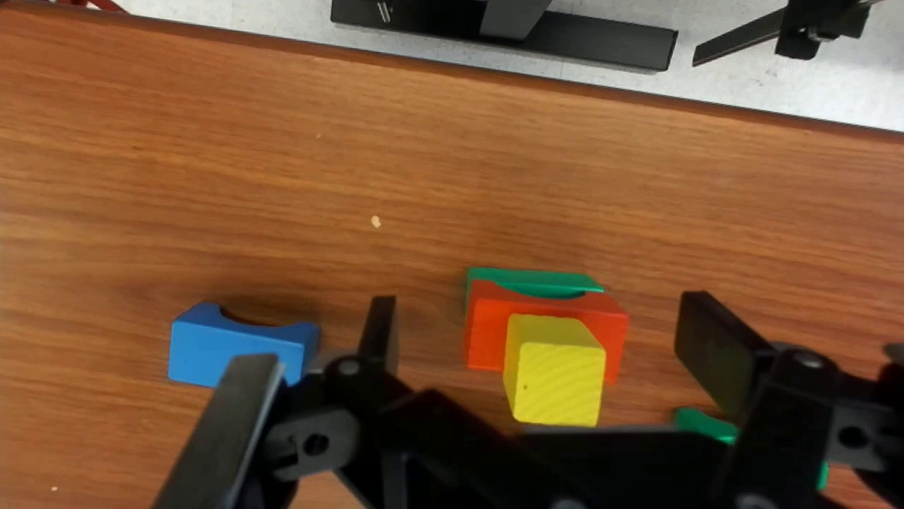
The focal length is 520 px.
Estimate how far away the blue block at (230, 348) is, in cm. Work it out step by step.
Physical span ~ 6.2 cm
Edges: (170, 338), (308, 361)
Span in pixels = sqrt((308 - 170)**2 + (361 - 338)**2) = 140 px
Distance = focal length * physical span / span in pixels = 520 * 6.2 / 140 = 23.0 cm
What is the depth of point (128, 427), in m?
0.273
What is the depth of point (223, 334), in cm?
23.3
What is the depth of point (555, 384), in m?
0.170
